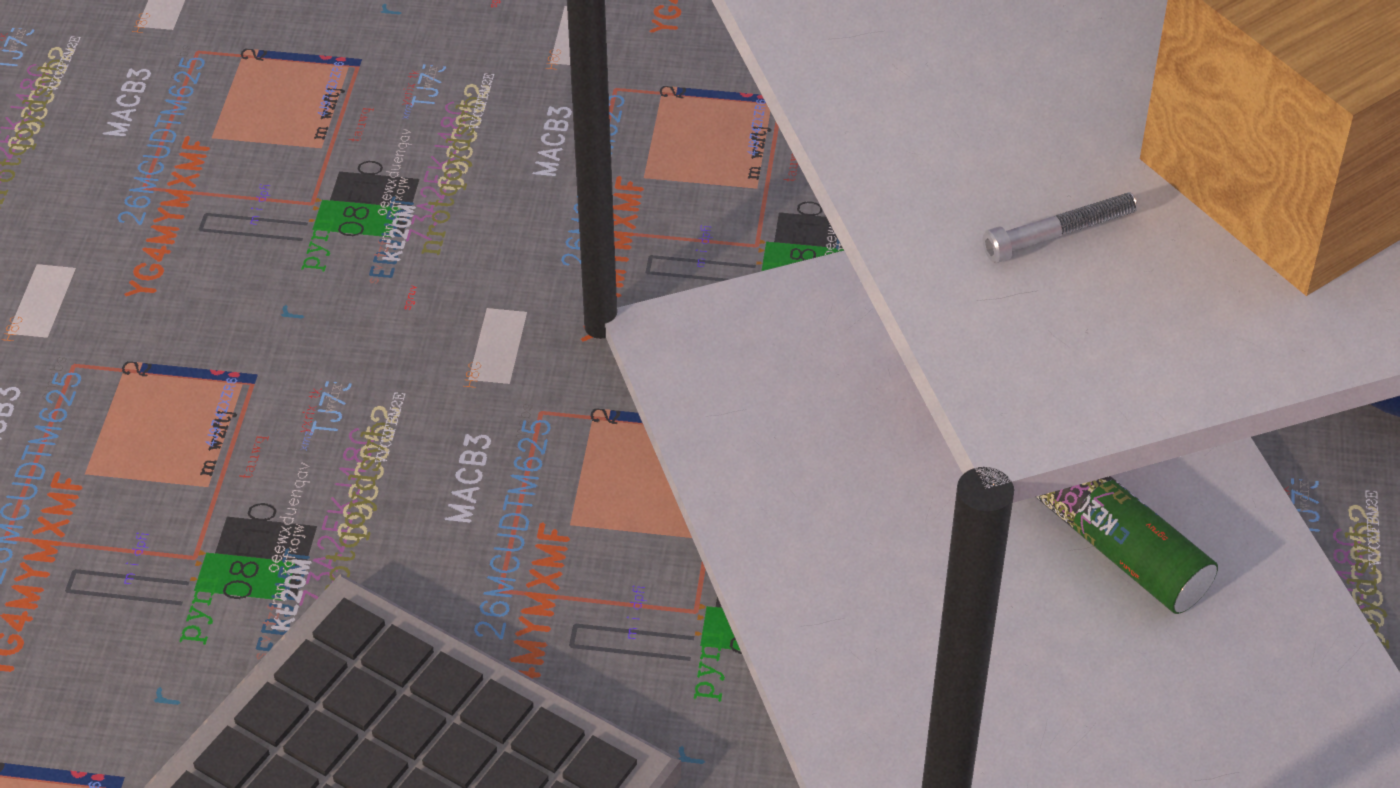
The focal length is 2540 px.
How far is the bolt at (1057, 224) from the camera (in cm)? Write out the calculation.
Actual span ≈ 3.7 cm
Edges: (984, 249), (1135, 198)
Span in pixels = √((1135 - 984)² + (249 - 198)²) = 159 px
Distance from the camera = focal length × actual span / span in pixels = 2540 × 3.7 / 159 = 59.1 cm
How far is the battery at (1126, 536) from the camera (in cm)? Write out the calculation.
Actual span ≈ 2.0 cm
Edges: (1109, 558), (1150, 509)
Span in pixels = √((1150 - 1109)² + (558 - 509)²) = 64 px
Distance from the camera = focal length × actual span / span in pixels = 2540 × 2.0 / 64 = 79.4 cm
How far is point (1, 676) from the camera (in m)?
0.80
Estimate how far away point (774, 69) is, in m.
0.61
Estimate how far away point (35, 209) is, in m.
0.94
